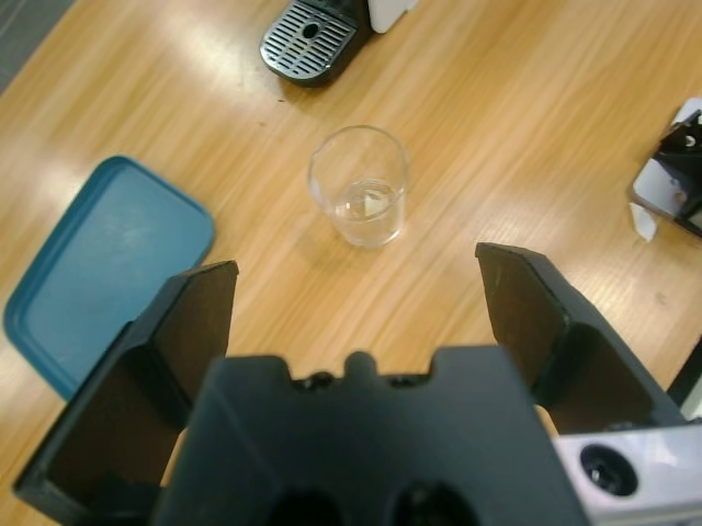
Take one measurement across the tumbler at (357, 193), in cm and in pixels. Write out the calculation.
Real size ≈ 9.6 cm
Endpoints: (357, 125), (357, 246)
Size in the image = 246 - 125 = 121 px
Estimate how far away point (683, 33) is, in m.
0.289
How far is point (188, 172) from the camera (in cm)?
34.9
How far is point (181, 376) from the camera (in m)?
0.083
